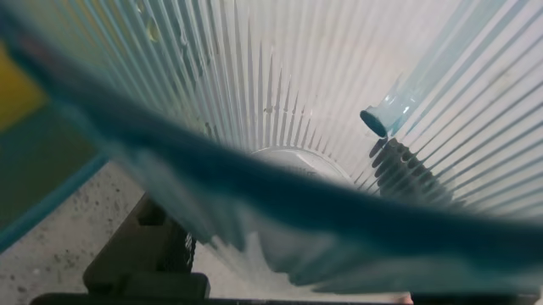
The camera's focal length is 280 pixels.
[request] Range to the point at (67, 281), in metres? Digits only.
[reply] 0.153
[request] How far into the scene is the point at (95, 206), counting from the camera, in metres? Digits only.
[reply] 0.173
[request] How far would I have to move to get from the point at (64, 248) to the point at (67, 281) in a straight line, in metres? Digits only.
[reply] 0.018
